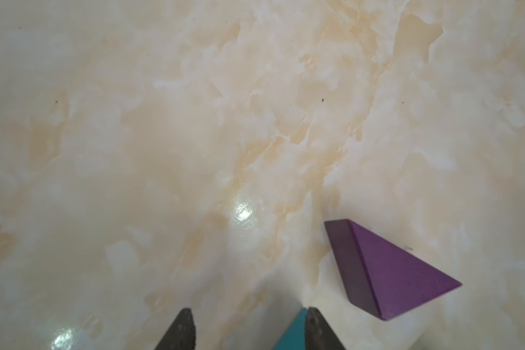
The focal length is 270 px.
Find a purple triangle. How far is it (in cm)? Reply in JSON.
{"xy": [389, 280], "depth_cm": 11.2}
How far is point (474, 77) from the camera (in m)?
0.172
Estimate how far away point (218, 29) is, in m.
0.158
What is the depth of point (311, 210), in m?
0.144
